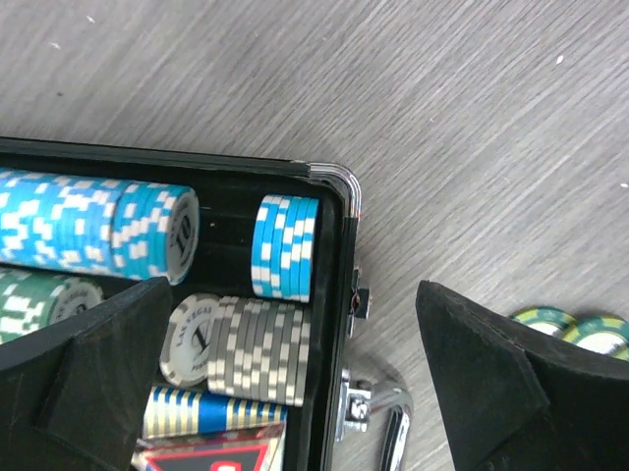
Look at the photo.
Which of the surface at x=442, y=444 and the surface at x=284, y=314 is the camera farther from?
the surface at x=442, y=444
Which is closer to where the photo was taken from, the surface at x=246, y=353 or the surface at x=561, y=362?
the surface at x=561, y=362
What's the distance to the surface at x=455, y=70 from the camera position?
0.175 m
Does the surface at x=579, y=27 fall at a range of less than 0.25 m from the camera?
yep
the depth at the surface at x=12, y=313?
0.164 m
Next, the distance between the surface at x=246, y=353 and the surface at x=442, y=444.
0.116 m
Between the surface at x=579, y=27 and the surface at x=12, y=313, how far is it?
0.251 m
